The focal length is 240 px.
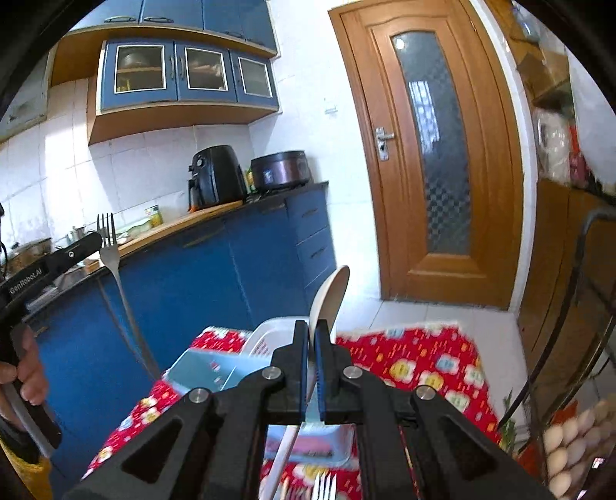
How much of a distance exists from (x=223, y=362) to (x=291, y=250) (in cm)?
91.2

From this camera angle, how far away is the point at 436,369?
300mm

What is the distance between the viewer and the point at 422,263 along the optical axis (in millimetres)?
1259

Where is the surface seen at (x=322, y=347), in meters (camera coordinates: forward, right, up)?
(0.095, 0.006, -0.034)

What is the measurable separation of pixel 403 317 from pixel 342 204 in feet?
2.507

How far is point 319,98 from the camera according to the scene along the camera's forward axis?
3.686 ft

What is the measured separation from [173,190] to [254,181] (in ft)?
1.480

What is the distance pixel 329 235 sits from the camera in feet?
4.779

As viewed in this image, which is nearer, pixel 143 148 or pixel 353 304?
pixel 143 148

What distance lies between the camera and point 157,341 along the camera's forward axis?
0.587 meters

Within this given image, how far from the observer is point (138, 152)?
842mm

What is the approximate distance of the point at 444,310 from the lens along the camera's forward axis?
1243 mm

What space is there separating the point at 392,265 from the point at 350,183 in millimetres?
548

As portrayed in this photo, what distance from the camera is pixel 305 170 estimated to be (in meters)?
1.204

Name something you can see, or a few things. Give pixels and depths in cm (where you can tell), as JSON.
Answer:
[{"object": "fork", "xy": [112, 254]}, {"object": "wooden door", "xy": [435, 154], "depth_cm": 97.4}, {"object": "light blue utensil box", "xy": [204, 371], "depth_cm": 25.9}, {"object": "white basket", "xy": [270, 333], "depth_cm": 37.8}, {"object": "bench", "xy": [431, 369], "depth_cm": 30.1}, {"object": "pale spoon", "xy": [330, 294]}]

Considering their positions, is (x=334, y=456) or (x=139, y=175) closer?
(x=334, y=456)

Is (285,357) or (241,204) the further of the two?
(241,204)

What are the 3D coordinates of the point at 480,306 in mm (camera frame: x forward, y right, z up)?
(1141, 1036, -238)
